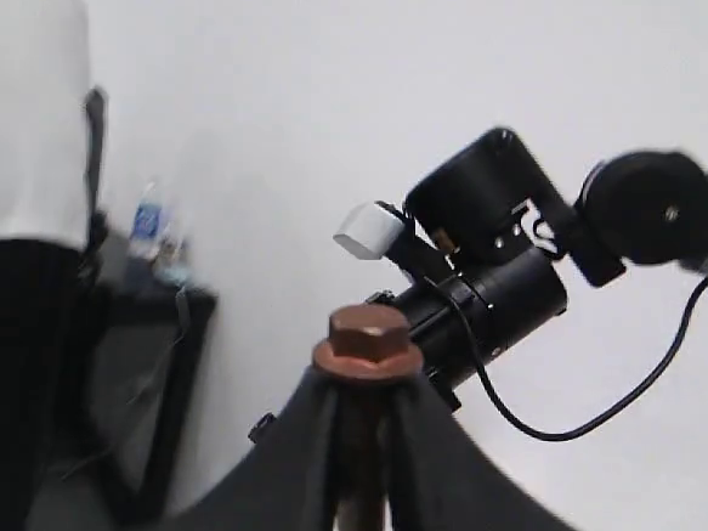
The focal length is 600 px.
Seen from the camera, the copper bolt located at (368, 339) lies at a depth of four inches.
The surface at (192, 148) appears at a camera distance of forty-three inches.
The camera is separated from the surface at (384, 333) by four inches.
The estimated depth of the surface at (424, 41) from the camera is thirty-two inches.
